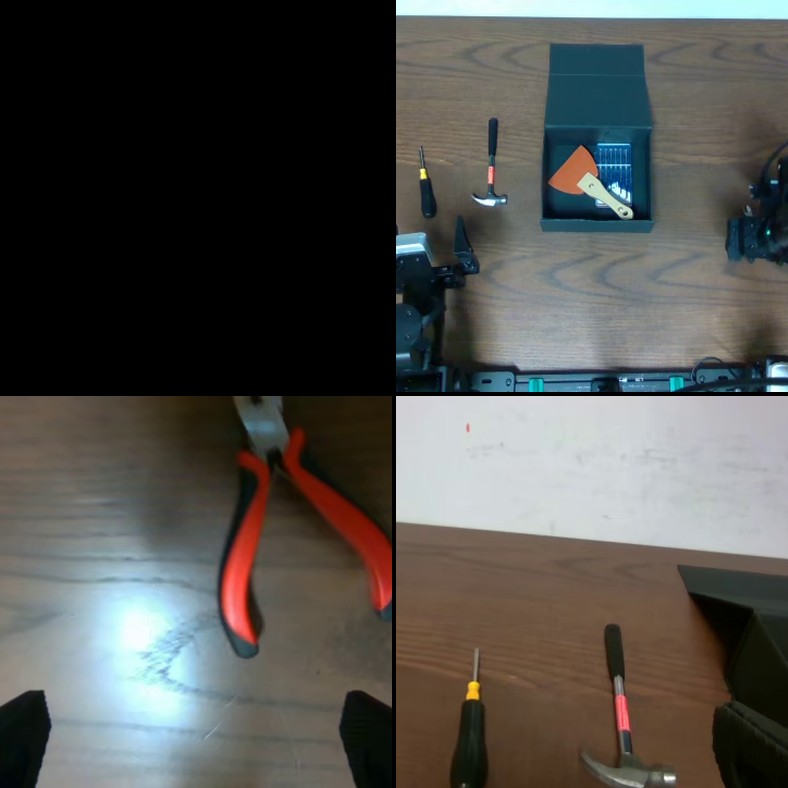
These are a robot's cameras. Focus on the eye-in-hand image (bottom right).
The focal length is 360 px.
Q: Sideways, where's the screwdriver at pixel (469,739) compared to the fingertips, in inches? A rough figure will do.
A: 2 left
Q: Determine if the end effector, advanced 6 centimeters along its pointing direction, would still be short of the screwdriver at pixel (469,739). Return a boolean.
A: True
